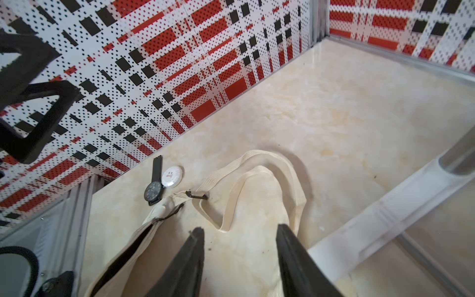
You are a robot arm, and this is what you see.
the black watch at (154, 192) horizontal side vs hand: left
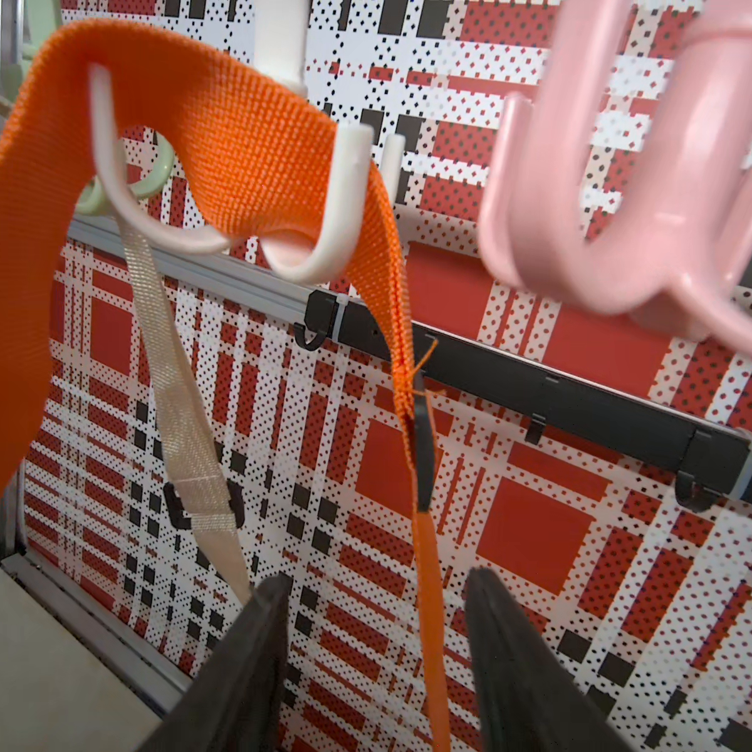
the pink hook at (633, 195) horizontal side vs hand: right
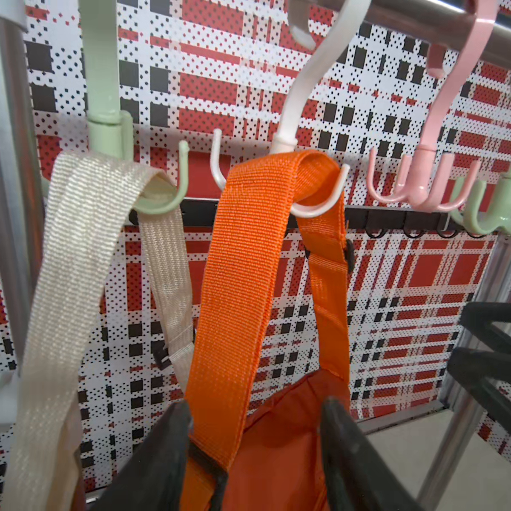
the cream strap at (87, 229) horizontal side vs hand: left
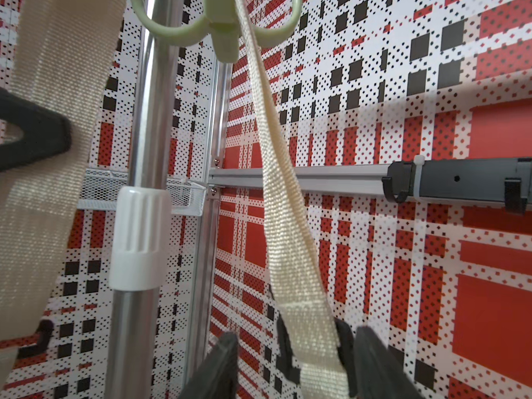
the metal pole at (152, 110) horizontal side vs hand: left
